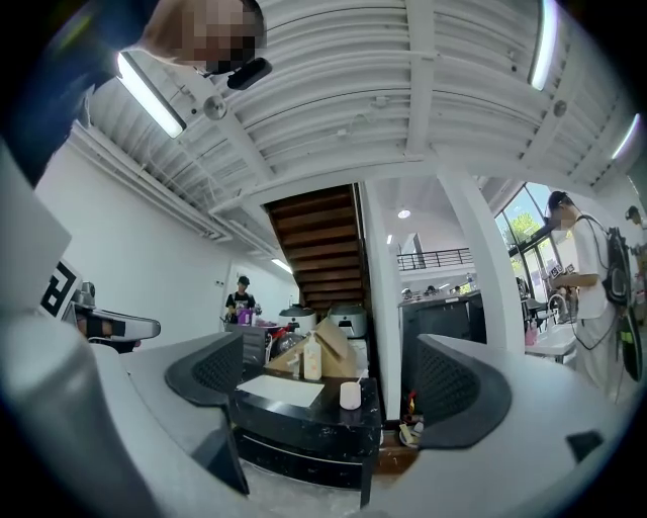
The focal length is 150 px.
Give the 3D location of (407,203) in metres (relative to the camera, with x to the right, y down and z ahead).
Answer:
(3.330, -2.267, 5.470)

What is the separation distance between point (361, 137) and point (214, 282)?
3.123 metres

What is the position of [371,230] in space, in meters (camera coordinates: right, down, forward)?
(0.497, -0.321, 1.566)

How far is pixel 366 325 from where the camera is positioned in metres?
1.871

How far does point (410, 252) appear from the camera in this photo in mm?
6980

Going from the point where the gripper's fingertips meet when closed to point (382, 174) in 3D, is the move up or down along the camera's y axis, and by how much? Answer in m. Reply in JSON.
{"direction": "up", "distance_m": 0.979}

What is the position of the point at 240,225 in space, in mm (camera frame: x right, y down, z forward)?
(-1322, -550, 2170)

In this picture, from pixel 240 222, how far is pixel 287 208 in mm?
915

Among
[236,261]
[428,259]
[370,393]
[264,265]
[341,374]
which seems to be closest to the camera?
[370,393]

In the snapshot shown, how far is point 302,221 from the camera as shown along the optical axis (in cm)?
214.3

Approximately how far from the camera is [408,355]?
104.5 centimetres

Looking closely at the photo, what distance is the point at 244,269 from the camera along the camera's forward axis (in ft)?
10.410

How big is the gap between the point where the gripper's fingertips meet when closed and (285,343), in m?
1.301

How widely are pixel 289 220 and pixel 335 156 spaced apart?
1103 millimetres

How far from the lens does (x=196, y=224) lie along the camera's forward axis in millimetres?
2001

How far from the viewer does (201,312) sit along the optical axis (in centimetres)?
208.4

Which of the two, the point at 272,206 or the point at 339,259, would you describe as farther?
the point at 339,259

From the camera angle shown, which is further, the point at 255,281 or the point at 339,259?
the point at 255,281

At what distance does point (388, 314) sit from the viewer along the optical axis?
106.2 cm

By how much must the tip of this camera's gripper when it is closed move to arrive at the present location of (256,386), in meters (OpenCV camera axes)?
(-0.370, 0.643, 0.547)

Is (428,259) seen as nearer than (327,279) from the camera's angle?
No

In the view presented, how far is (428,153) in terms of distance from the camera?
1.263 metres

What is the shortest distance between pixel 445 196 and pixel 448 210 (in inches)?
43.89

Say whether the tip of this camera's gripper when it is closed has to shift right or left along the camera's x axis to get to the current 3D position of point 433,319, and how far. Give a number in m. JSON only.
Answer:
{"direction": "right", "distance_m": 0.843}

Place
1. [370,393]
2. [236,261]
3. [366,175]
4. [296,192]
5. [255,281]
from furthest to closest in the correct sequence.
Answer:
[255,281] → [236,261] → [296,192] → [366,175] → [370,393]

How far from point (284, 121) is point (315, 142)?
14.83 inches

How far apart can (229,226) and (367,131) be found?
2.221 m
